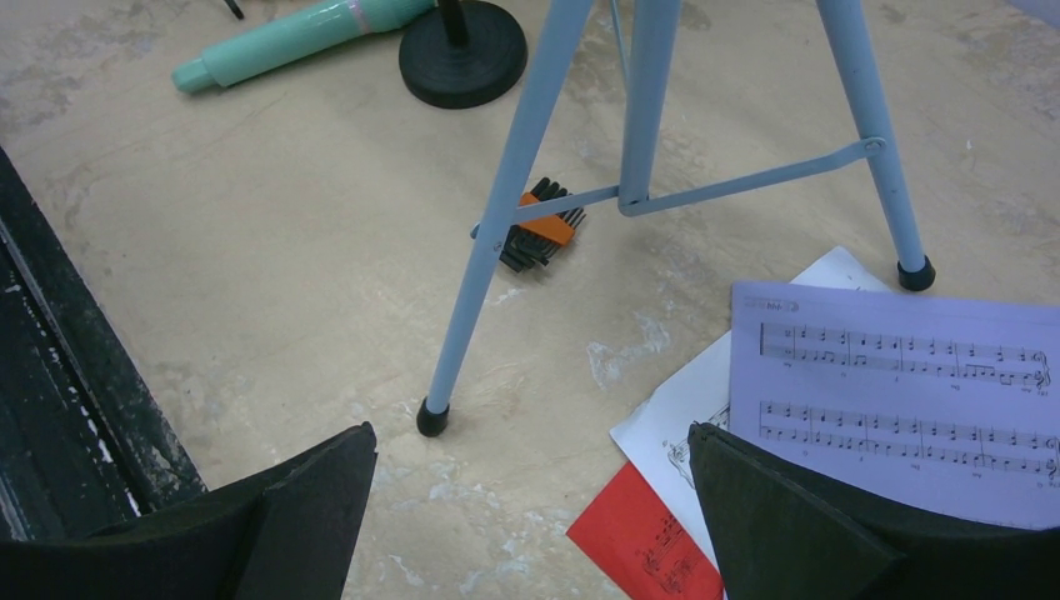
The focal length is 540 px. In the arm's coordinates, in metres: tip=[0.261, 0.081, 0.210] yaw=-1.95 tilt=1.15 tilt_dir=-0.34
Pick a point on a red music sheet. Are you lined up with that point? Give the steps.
Red music sheet: pixel (628, 531)
Going straight down, the gripper lands at: (562, 497)
Offset right in the image ≈ 0.038 m
Offset up in the image ≈ -0.020 m
Image right, in the arm's axes = (cos(yaw), sin(yaw)) = (cos(-1.95), sin(-1.95)) = (-0.370, -0.929)
Image up, in the arm's axes = (-sin(yaw), cos(yaw)) = (0.929, -0.370)
Move = offset right × image right + offset up × image up = 0.038 × (-0.370, -0.929) + (-0.020) × (0.929, -0.370) = (-0.033, -0.028) m
Target = tip + move = (0.261, 0.081) + (-0.033, -0.028) = (0.228, 0.053) m
Distance to move = √((-0.033)² + (-0.028)²) = 0.043 m
Lined up (within 0.02 m)? 0.043 ≥ 0.02, so no
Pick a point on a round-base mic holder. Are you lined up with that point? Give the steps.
Round-base mic holder: pixel (461, 55)
Going straight down, the gripper lands at: (562, 497)
Offset right in the image ≈ -0.072 m
Offset up in the image ≈ 0.342 m
Image right, in the arm's axes = (cos(yaw), sin(yaw)) = (cos(-1.95), sin(-1.95)) = (-0.370, -0.929)
Image up, in the arm's axes = (-sin(yaw), cos(yaw)) = (0.929, -0.370)
Move = offset right × image right + offset up × image up = -0.072 × (-0.370, -0.929) + 0.342 × (0.929, -0.370) = (0.344, -0.060) m
Target = tip + move = (0.261, 0.081) + (0.344, -0.060) = (0.605, 0.021) m
Distance to move = √(0.344² + (-0.060)²) = 0.349 m
Lined up (within 0.02 m)? 0.349 ≥ 0.02, so no
